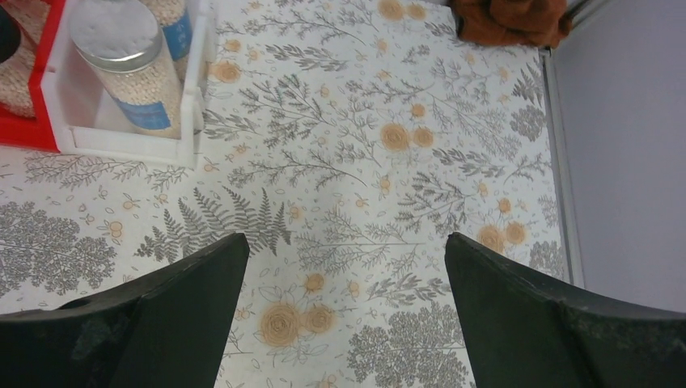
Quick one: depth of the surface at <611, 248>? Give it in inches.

19.1 in.

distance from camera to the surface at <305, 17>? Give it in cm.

47.0 cm.

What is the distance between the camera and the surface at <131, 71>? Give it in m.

0.257 m.

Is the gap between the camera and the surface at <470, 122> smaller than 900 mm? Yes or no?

Yes.

